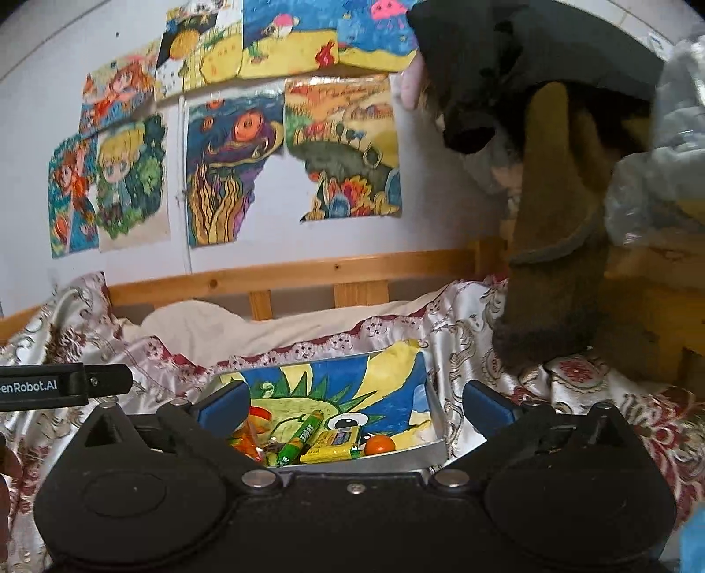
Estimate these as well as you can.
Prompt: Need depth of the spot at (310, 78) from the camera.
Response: Roughly 66.1 cm.

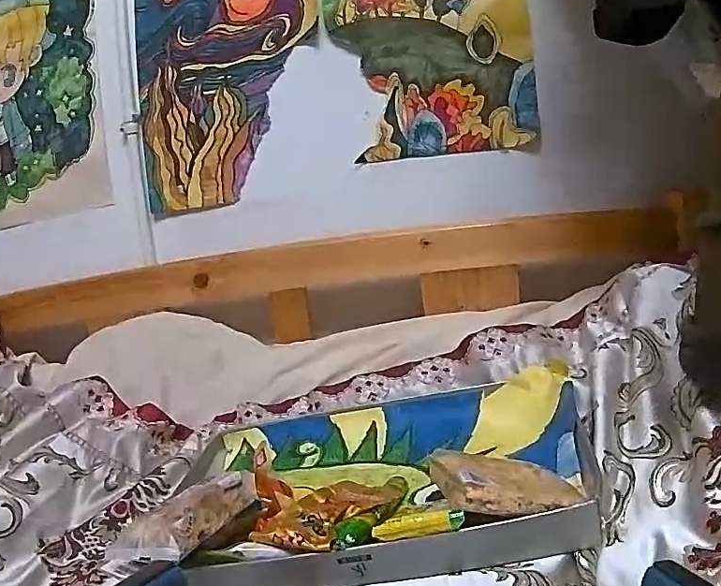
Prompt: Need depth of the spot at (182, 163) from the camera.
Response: Roughly 92.0 cm.

